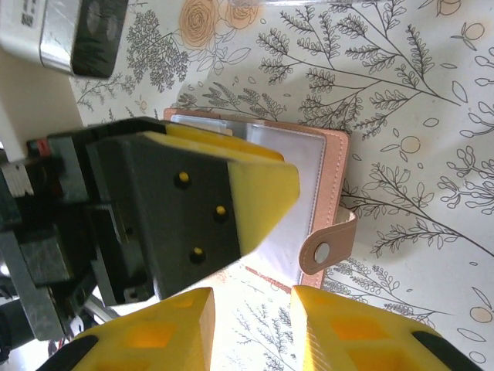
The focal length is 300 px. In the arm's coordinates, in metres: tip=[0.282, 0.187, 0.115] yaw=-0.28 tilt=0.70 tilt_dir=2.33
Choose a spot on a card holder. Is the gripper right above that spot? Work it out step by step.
Card holder: at (312, 239)
Going straight down, the gripper lands at: (315, 256)
Error right in the image ≈ -0.001 m
Error up in the image ≈ 0.008 m
Image right, in the arm's axes = (cos(yaw), sin(yaw)) = (cos(-0.28), sin(-0.28)) = (0.961, -0.276)
Image up, in the arm's axes = (-sin(yaw), cos(yaw)) = (0.276, 0.961)
Move = error right × image right + error up × image up = -0.001 × (0.961, -0.276) + 0.008 × (0.276, 0.961) = (0.001, 0.008) m
Goal = tip + move = (0.282, 0.187) + (0.001, 0.008) = (0.283, 0.195) m
Distance to move = √(0.001² + 0.008²) = 0.008 m
Lined up (within 0.02 m)? 0.008 < 0.02, so yes
